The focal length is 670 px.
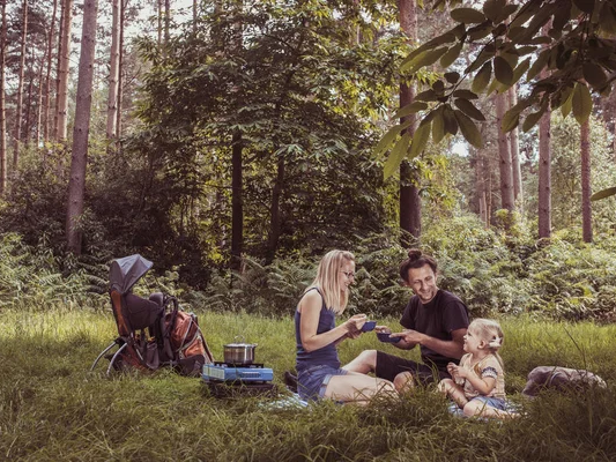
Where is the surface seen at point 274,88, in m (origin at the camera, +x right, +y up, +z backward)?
(-0.73, 3.11, -14.56)

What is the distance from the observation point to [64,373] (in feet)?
21.0

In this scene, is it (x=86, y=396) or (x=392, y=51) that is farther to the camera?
(x=392, y=51)

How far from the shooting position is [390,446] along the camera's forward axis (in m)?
3.65

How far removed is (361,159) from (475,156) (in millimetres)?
33542

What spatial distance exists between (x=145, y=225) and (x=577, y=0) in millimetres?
13490

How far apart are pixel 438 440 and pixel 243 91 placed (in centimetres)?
1155

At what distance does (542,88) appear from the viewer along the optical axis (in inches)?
107

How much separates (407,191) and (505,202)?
6.11 m

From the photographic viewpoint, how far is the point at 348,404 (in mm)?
4408

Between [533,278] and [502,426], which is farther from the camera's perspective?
[533,278]

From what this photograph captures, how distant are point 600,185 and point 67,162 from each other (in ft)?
62.0

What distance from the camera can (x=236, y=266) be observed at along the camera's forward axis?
15004 millimetres

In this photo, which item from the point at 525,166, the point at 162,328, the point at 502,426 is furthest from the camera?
the point at 525,166

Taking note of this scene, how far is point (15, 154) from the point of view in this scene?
26.4 metres

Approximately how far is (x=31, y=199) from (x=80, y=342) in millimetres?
7849

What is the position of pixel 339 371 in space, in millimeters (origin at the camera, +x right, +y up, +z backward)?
(247, -1111, -5295)

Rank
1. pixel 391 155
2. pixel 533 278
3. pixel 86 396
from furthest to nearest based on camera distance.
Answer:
pixel 533 278
pixel 86 396
pixel 391 155

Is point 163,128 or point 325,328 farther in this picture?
point 163,128

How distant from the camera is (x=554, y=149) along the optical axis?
28426 mm

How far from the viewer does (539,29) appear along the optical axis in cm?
231

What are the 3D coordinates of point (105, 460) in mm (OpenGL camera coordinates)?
(-1031, -1170, -3402)

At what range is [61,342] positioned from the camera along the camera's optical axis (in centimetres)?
763
